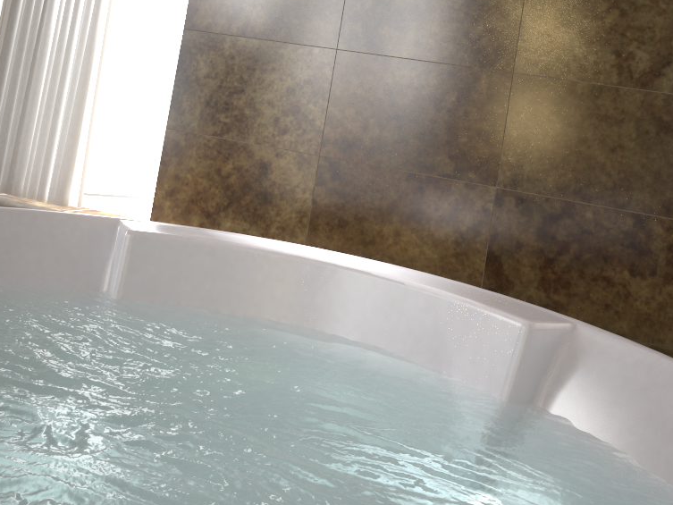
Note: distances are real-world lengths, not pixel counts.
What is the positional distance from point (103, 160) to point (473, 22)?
1.95 meters

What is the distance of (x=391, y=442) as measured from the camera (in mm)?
1123

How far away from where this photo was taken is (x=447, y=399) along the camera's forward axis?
1.32m

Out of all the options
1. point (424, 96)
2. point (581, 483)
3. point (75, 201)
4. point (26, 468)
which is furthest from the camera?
point (75, 201)

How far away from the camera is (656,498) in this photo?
1.08 meters

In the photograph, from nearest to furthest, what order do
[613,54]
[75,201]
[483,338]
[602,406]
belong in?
[602,406] → [483,338] → [613,54] → [75,201]

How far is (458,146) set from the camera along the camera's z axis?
2387mm

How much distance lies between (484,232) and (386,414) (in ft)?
4.12

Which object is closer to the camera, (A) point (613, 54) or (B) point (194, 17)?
(A) point (613, 54)

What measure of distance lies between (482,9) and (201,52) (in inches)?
39.2

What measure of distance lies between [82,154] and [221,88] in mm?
593

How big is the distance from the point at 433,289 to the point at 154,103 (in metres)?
2.48

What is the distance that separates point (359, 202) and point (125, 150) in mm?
1541

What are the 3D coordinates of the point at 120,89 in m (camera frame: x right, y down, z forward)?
(-0.99, -0.73, 3.51)

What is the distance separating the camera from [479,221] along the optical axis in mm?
2396

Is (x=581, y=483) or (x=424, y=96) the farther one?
(x=424, y=96)

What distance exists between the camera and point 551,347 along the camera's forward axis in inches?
54.3

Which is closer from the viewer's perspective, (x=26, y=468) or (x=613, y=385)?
(x=26, y=468)

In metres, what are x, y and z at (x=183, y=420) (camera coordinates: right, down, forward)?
(-0.20, 0.21, 1.08)

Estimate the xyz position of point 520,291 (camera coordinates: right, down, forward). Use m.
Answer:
(0.55, 0.11, 2.38)

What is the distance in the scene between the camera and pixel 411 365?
1479mm

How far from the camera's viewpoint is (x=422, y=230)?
2461mm

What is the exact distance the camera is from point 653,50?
2158 mm
